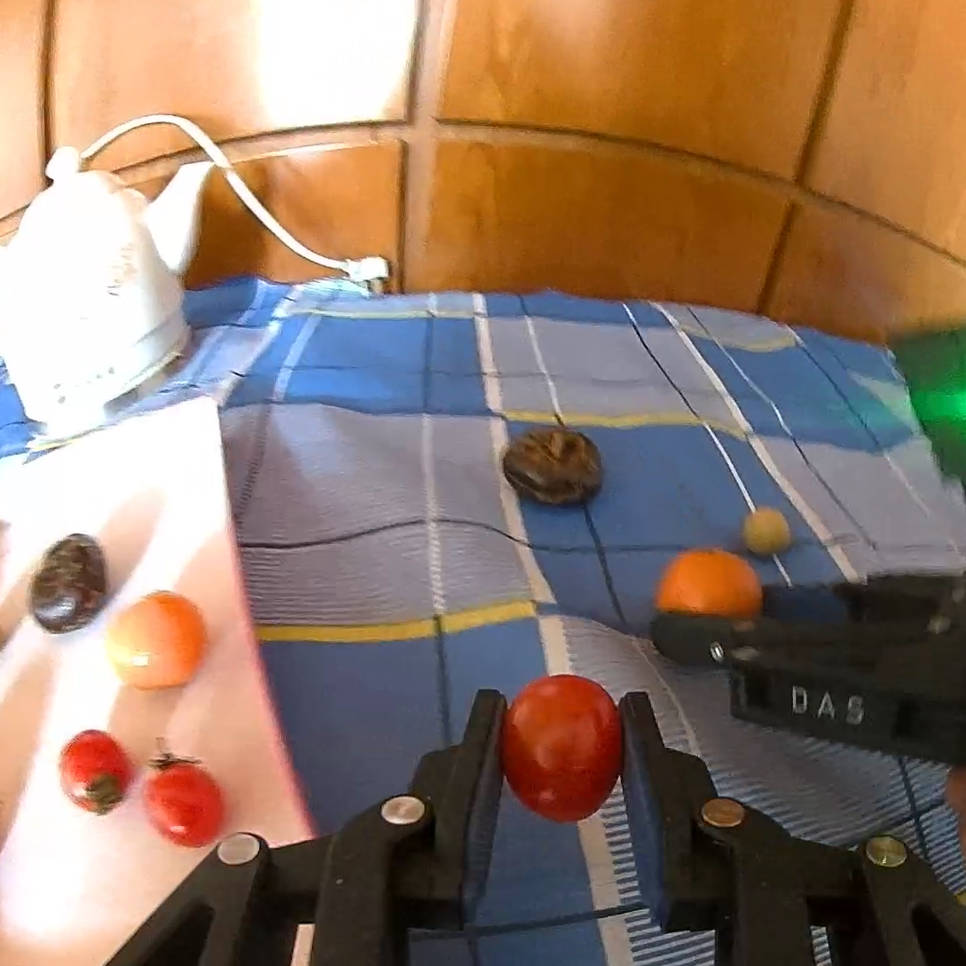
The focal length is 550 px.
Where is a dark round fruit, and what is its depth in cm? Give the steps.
Pixel: (551, 464)
Edges: (502, 465), (601, 465)
Size in the image = 601 − 502 = 99 px
Actual size ≈ 4.9 cm
Distance = focal length × actual size / size in the image = 550 × 4.9 / 99 = 27.2 cm
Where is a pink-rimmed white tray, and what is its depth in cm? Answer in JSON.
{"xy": [112, 476], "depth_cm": 22.2}
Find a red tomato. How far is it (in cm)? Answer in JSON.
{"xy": [561, 741], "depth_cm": 10.4}
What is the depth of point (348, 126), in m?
0.330
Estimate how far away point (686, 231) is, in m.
0.467
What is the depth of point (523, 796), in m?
0.107
